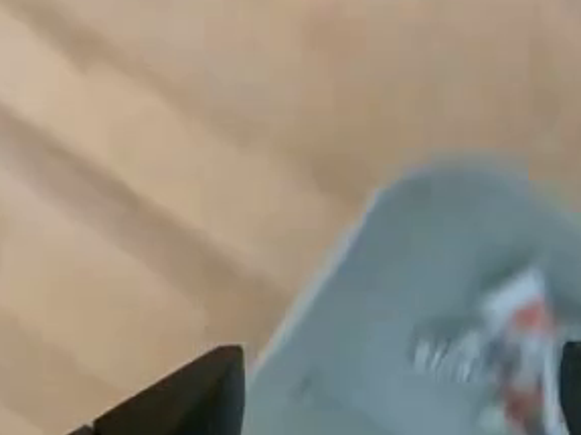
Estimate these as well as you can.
### How far from the camera would you say the point at column 47, row 51 is? I need it in millimetres.
280 mm

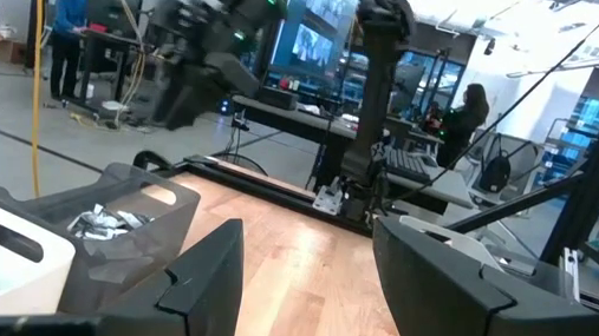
### How far from the camera would you say the point at column 503, row 32 is? I need it in millimetres.
4697 mm

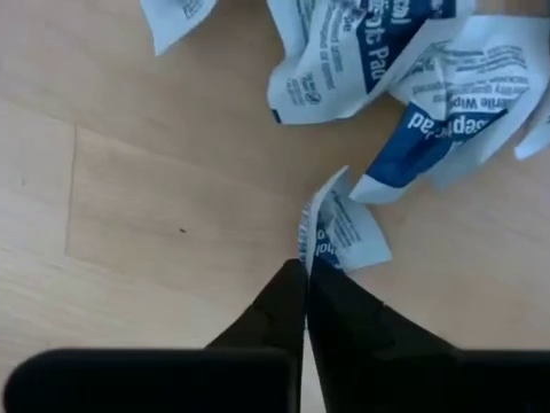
### How far from the camera would you say the point at column 186, row 102 is? I need it in millimetres.
98 mm

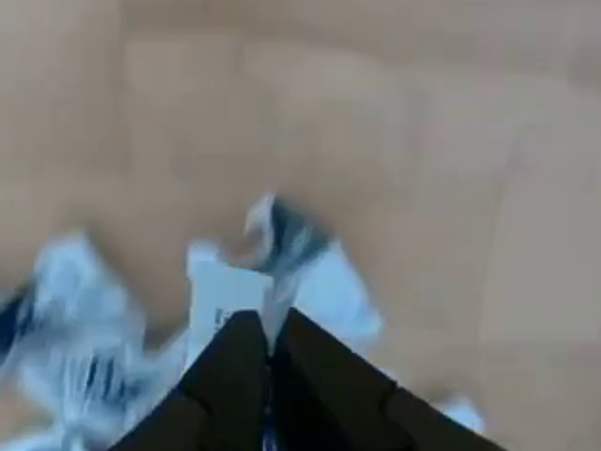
### How far from the camera would you say the point at column 6, row 137 is? I need it in millimetres.
140 mm

